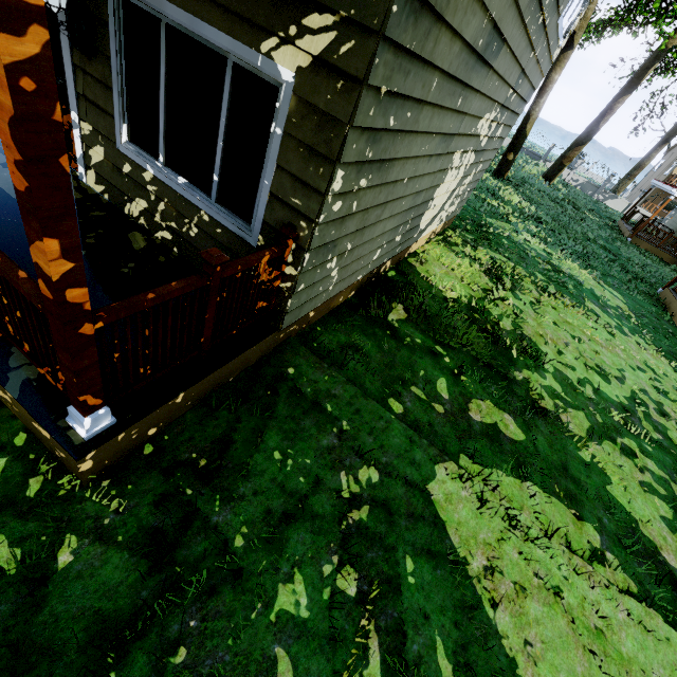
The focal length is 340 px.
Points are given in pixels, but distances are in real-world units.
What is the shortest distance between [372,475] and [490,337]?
10.9 ft

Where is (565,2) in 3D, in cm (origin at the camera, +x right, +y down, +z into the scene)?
(340, -504, 508)

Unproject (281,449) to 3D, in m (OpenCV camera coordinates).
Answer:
(-0.51, 1.00, 3.06)

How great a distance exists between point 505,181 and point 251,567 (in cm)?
2197

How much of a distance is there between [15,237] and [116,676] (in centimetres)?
359

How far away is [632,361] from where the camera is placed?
296 inches

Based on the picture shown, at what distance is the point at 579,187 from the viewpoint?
34.8m

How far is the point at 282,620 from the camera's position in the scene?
2234 mm

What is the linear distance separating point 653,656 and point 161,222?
6290 mm

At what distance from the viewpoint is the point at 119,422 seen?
7.73 feet

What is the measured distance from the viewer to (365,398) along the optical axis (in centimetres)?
383

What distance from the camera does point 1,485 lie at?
2215mm

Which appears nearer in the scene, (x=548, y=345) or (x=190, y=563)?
(x=190, y=563)

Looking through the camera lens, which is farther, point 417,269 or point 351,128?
point 417,269

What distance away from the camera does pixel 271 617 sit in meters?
2.22

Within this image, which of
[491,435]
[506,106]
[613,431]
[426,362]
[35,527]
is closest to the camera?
[35,527]

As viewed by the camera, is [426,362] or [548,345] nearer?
[426,362]

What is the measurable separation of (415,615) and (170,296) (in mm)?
2866

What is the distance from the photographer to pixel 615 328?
8.62m

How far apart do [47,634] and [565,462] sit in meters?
5.15

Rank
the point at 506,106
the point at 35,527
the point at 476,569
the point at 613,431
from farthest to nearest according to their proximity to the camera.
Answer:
the point at 506,106 → the point at 613,431 → the point at 476,569 → the point at 35,527

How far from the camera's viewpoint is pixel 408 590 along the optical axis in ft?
8.60

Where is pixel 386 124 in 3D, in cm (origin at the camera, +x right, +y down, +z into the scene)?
(39, -173, 273)
